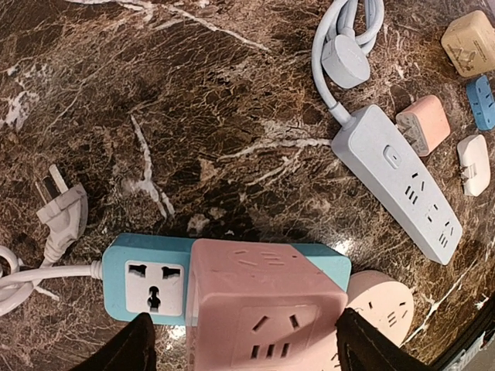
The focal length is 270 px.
Shifting the gripper to the camera's right: is that moving closer to the teal power strip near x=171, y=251? no
Suppose the arm on whichever side of the frame is closer handles the teal power strip. Is that the left-side arm? yes
With the photo rotated by one half turn, is the peach adapter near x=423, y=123 to the left or right of the pink cube-shaped plastic plug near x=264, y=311? left
If two balls were rolled at equal speed straight from the camera, one to the pink cube-shaped plastic plug and one to the peach adapter, which object would be hit first, the peach adapter or the pink cube-shaped plastic plug? the pink cube-shaped plastic plug
To pass between the peach adapter and the pink cube-shaped plastic plug without going around either, which side of the peach adapter should the fingers skim past, right or left? left
Suppose you skip the teal power strip except when it is farther from the camera than the pink cube-shaped plastic plug. Do you skip the teal power strip? no
